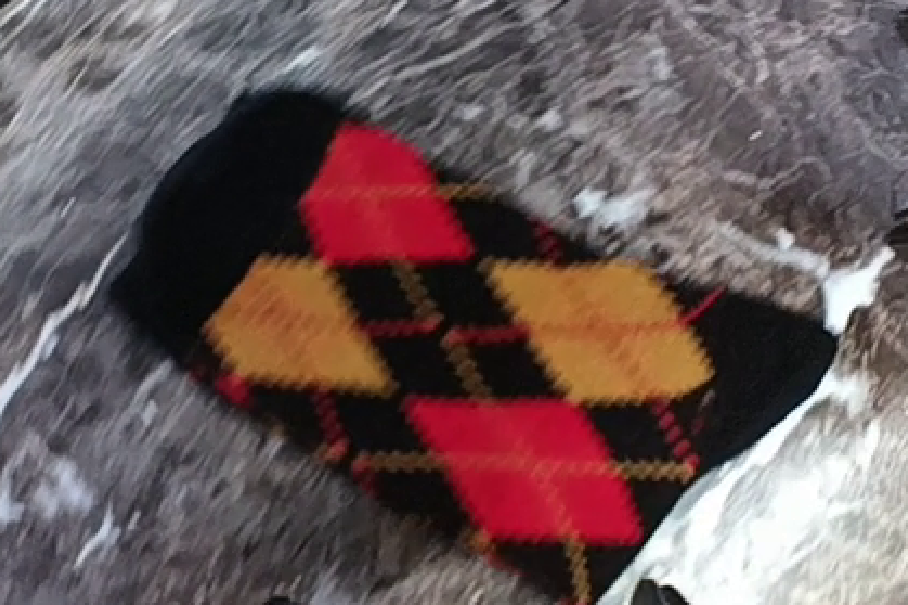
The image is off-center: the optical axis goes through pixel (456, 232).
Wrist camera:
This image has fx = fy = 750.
(1) camera frame is x right, y down, z forward. where is the argyle sock, in mm?
Solution: (4, 29, 167)
